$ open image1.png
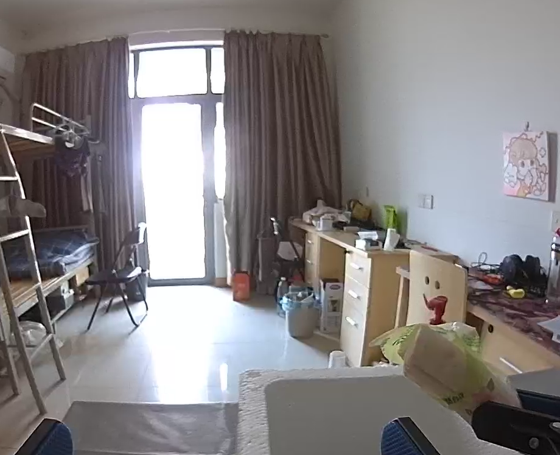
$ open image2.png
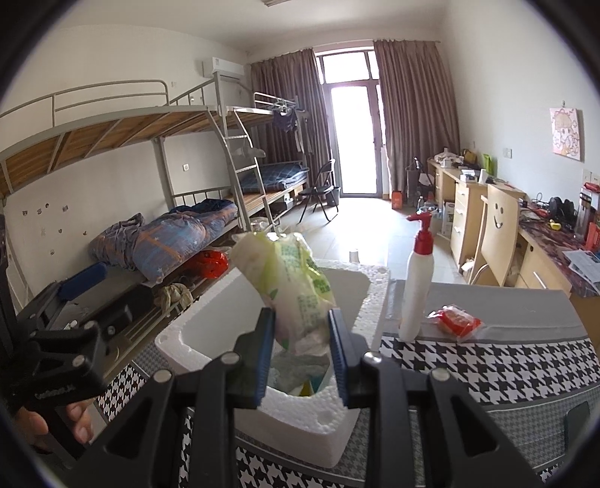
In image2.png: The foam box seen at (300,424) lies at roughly 0.10 metres from the camera.
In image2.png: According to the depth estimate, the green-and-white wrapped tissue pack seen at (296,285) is 0.12 metres from the camera.
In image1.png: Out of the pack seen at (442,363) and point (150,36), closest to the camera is the pack seen at (442,363).
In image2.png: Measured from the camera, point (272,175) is 3.30 metres away.
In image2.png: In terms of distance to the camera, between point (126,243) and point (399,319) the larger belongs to point (126,243).
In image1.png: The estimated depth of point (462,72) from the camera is 1.84 metres.
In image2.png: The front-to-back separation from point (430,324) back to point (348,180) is 3.41 metres.
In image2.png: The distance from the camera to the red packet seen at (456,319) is 0.31 metres.
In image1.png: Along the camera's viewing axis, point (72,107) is 3.34 metres out.
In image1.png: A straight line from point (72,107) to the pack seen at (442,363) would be 4.08 metres long.
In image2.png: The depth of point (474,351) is 0.26 metres.
